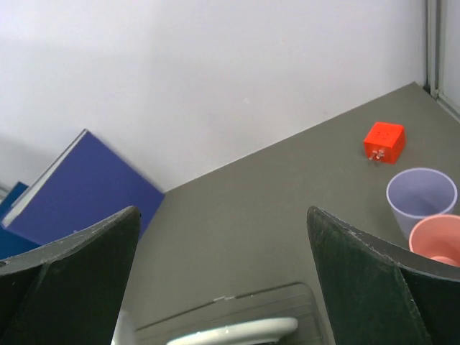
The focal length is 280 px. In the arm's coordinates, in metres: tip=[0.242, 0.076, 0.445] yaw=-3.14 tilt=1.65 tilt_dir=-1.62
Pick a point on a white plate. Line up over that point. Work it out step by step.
White plate: pixel (269, 330)
Where the gripper would land: below the picture
Gap right in the picture ~ -0.087 m
Gap up in the picture ~ 0.024 m
Picture right, in the arm's axes = (cos(yaw), sin(yaw)) = (cos(-3.14), sin(-3.14)) = (-1.000, -0.002)
Picture up, in the arm's axes = (-sin(yaw), cos(yaw)) = (0.002, -1.000)
Move = gap right * picture right + gap up * picture up = -0.087 * (-1.000, -0.002) + 0.024 * (0.002, -1.000) = (0.087, -0.024) m
Goal = tip + move = (0.242, 0.076) + (0.087, -0.024) = (0.329, 0.052) m
Length of the move = sqrt(0.087**2 + (-0.024)**2) = 0.090 m
Lined up before moving (within 0.02 m)? 0.090 >= 0.02, so no
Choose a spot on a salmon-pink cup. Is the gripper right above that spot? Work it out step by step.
Salmon-pink cup: pixel (435, 236)
Where the gripper would land: below the picture
Gap right in the picture ~ 0.154 m
Gap up in the picture ~ 0.131 m
Picture right, in the arm's axes = (cos(yaw), sin(yaw)) = (cos(-3.14), sin(-3.14)) = (-1.000, -0.002)
Picture up, in the arm's axes = (-sin(yaw), cos(yaw)) = (0.002, -1.000)
Move = gap right * picture right + gap up * picture up = 0.154 * (-1.000, -0.002) + 0.131 * (0.002, -1.000) = (-0.154, -0.131) m
Goal = tip + move = (0.242, 0.076) + (-0.154, -0.131) = (0.088, -0.055) m
Length of the move = sqrt((-0.154)**2 + (-0.131)**2) = 0.202 m
Lined up (within 0.02 m)? 0.202 >= 0.02, so no
